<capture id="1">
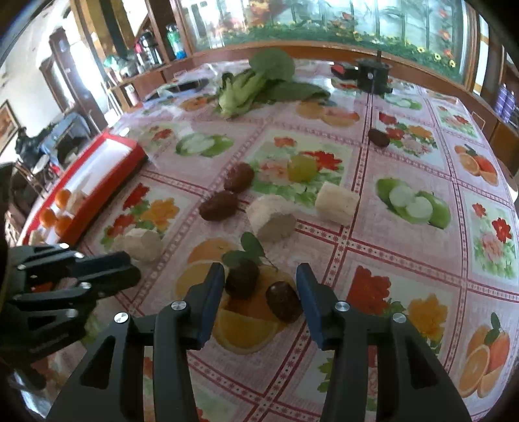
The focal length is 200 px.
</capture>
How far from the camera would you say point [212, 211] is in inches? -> about 5.9 inches
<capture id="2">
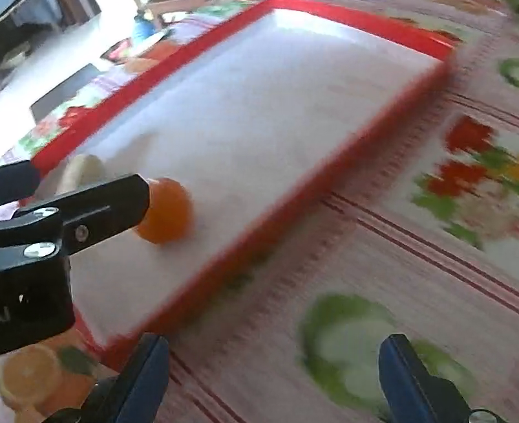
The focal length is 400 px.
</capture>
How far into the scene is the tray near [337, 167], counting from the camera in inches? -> about 8.0 inches
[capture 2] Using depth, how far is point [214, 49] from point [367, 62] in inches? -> about 5.5 inches
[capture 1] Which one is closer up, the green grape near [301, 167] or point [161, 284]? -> point [161, 284]
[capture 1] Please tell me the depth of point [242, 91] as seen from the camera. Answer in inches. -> about 9.3 inches
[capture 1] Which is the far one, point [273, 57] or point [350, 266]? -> point [273, 57]
